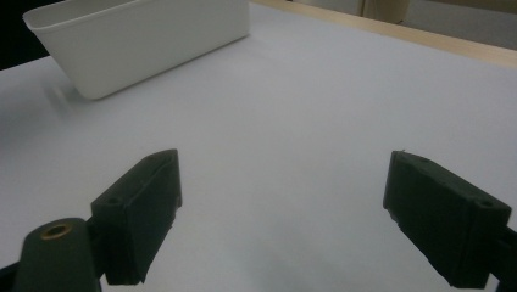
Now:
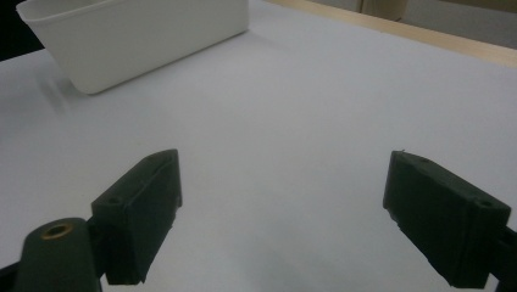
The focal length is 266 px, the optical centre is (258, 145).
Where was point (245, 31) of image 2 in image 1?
[246, 35]
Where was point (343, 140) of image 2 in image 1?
[343, 142]
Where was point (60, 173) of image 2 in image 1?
[64, 176]
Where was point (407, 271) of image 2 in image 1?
[408, 271]
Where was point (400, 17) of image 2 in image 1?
[401, 20]
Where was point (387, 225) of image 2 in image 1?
[387, 226]
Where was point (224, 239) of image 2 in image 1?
[226, 240]
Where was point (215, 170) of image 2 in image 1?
[216, 173]
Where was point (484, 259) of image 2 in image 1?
on the gripper
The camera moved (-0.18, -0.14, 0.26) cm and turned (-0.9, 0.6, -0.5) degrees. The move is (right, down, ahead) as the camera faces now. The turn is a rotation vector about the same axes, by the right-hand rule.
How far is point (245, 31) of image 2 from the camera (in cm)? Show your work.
Same point in image 1: (246, 35)
Lens distortion: small
With the camera's turn undone = (246, 35) rotated by (0.9, -0.6, 0.5) degrees = (244, 30)
Parallax in x = 244 - 245 = -1 px, too small to triangulate
Estimated depth ≈ 42.3 cm
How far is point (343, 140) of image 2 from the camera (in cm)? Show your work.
Same point in image 1: (343, 142)
Lens distortion: small
With the camera's turn undone = (343, 142) rotated by (0.9, -0.6, 0.5) degrees = (340, 139)
Parallax in x = 340 - 343 = -3 px, too small to triangulate
Estimated depth ≈ 24.0 cm
